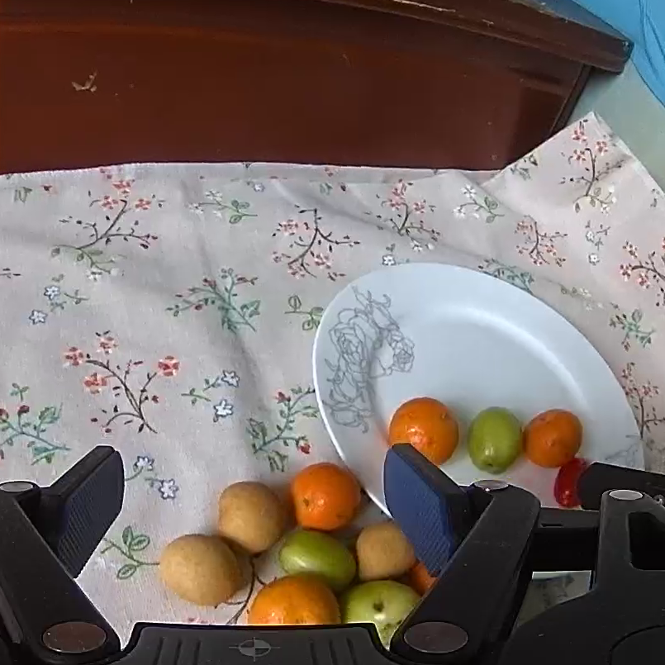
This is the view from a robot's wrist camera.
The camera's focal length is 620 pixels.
With the white plate at (x=445, y=332) as the fixed target, is the orange at (x=326, y=493) moved down or up in the image? -> up
Which way across the photo must the green fruit at (x=307, y=553) be dragged so that it reaches the white plate at (x=445, y=332)? Answer right or left. -> right
is the orange at (x=326, y=493) narrow enough for a gripper opening of 0.06 m? -> yes
